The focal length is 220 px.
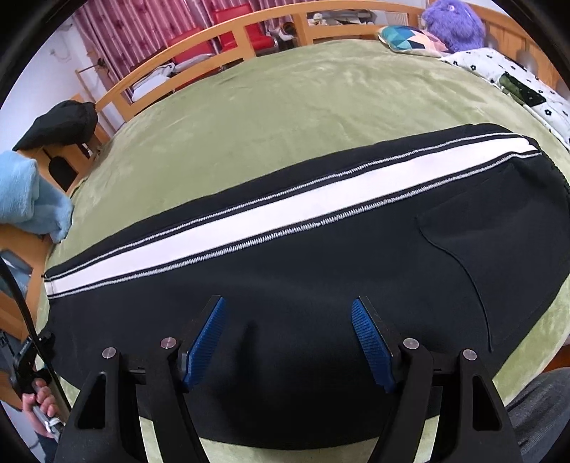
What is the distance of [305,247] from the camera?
0.621ft

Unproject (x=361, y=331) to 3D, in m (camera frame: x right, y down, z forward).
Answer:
(0.038, 0.046, 0.103)

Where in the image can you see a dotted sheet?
(505,81)

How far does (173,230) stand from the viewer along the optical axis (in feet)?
0.769

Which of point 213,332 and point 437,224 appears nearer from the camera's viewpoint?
point 213,332

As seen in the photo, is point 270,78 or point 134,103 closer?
point 270,78

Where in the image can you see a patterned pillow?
[409,39]

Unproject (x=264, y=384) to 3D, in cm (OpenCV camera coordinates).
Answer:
(-1.7, 10.0, 13.1)

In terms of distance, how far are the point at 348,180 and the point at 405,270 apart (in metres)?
0.101

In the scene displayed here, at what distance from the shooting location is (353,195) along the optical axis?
0.195 metres

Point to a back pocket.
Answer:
[498, 256]

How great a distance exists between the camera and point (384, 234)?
0.577 ft

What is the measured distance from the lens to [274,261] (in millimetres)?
190

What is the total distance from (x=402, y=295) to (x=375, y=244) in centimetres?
5.0

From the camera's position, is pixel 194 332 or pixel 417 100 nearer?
pixel 194 332

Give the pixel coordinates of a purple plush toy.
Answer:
(452, 21)

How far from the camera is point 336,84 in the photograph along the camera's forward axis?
405mm

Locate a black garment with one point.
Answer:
[60, 121]

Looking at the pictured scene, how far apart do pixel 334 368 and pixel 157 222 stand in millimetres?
257

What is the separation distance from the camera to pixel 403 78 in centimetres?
37.9

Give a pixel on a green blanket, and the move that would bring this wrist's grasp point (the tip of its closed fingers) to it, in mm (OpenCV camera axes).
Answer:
(285, 107), offset (-9, -308, 252)

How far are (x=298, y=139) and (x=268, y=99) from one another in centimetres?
22.1

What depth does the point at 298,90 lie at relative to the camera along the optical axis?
1.387 ft
